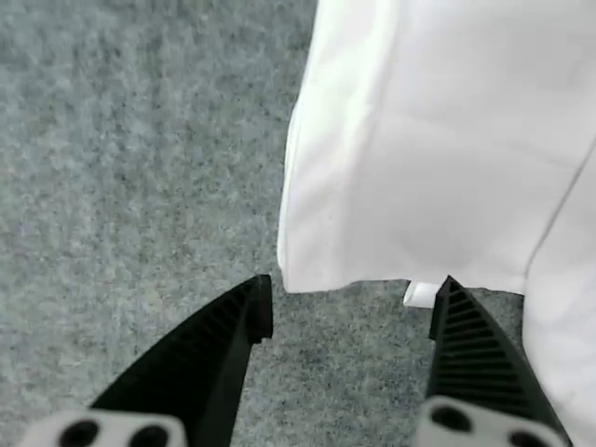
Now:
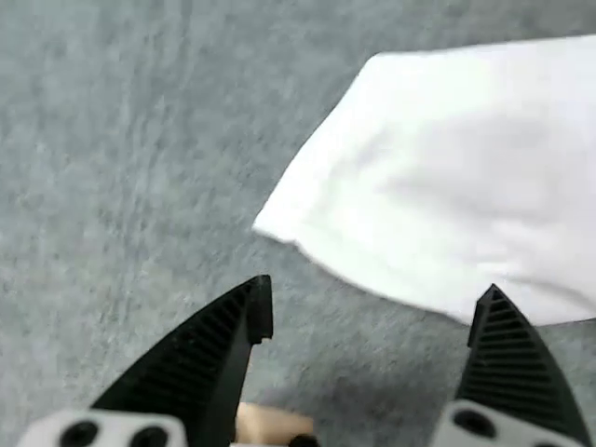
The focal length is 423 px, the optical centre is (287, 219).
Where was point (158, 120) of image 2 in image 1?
[136, 219]
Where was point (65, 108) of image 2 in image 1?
out of view
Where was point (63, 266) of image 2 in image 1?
[40, 397]
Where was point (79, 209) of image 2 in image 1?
[46, 334]
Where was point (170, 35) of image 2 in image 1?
[137, 99]
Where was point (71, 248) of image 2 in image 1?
[45, 377]
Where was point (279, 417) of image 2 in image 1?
out of view
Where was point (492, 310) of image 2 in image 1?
on the gripper
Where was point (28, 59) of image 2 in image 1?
out of view
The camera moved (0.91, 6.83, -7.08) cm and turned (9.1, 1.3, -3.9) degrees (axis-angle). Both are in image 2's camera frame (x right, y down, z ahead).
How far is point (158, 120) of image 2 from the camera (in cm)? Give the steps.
Match in image 1: (136, 219)
Lens distortion: small
Without the rotation = (136, 219) rotated by (-9.1, -1.3, 3.9) degrees = (121, 276)
Disparity in y = 276 - 120 = 156 px
Pixels from centre = 276 - 219 = 57 px
Depth = (focal length * move down - pixels from centre * move ahead) / disparity = (423 * 6.83 - 57 * (-7.08)) / 156 = (2889.09 - (-403.56)) / 156 = 3292.65 / 156 = 21.1 cm
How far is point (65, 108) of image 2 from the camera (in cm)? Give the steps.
Match in image 1: out of view, so can't triangulate
Depth by eye ≈ 21.1 cm
